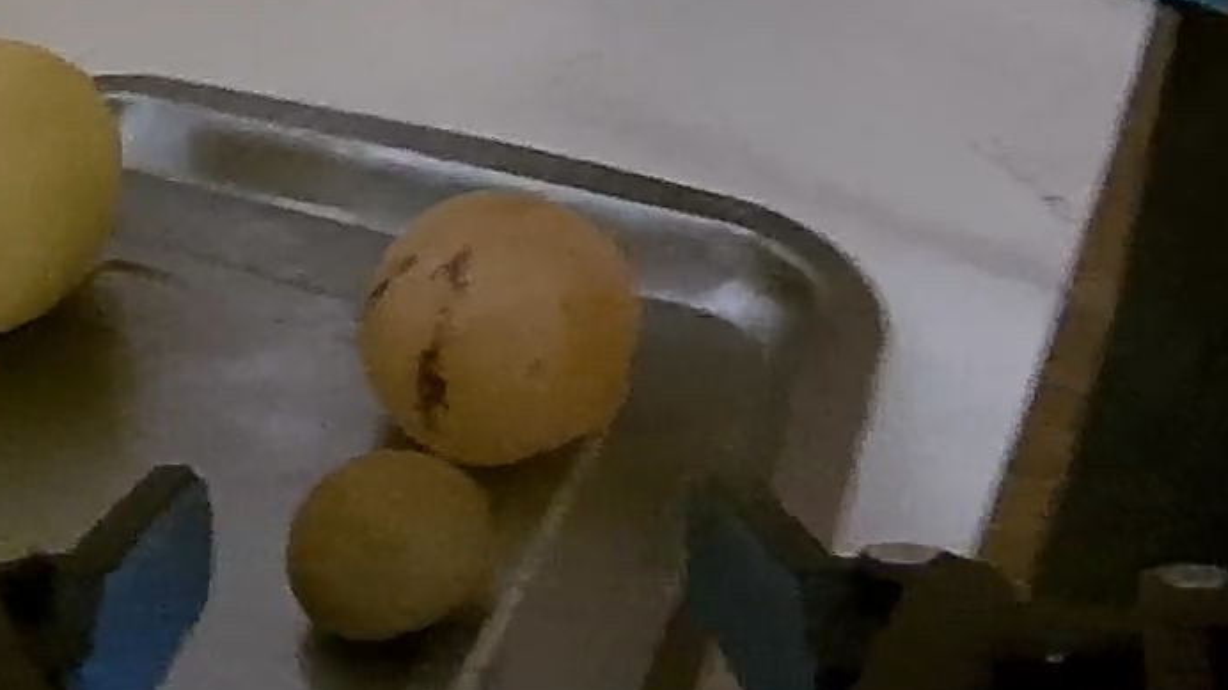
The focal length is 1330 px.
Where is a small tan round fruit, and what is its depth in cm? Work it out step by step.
Position in the image: (391, 538)
Endpoints: (287, 573), (491, 514)
Apparent span = √((491 − 287)² + (573 − 514)²) = 212 px
Real span ≈ 3.0 cm
Depth = focal length × real span ÷ apparent span = 1330 × 3.0 ÷ 212 = 18.8 cm
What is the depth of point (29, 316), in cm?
23.5
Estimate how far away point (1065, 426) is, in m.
0.239
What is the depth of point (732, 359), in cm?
24.0
